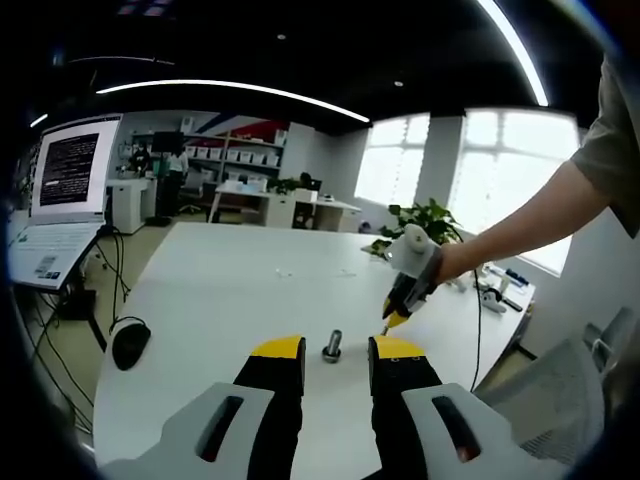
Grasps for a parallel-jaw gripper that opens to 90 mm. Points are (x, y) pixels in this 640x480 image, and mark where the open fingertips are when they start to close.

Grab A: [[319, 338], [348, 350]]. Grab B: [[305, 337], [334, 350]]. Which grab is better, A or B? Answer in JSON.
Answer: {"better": "A", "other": "slips"}

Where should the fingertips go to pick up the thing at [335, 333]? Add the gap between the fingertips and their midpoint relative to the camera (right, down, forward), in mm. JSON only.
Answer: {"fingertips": [[322, 343], [345, 346]], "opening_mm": 45, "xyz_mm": [0, 185, 358]}

